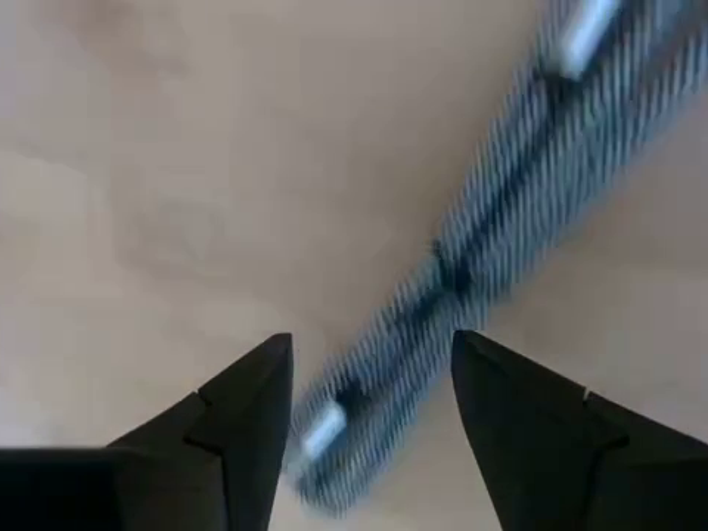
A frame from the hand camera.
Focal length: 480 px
| pixel <210, 263> camera distance | 14.1 cm. |
| pixel <577, 140> camera distance | 9.9 cm. |
| pixel <682, 236> camera distance | 11.0 cm. |
| pixel <275, 70> camera distance | 12.1 cm. |
| pixel <28, 183> camera distance | 15.0 cm. |
| pixel <245, 217> camera distance | 13.4 cm. |
| camera-to-pixel <78, 227> distance | 14.9 cm. |
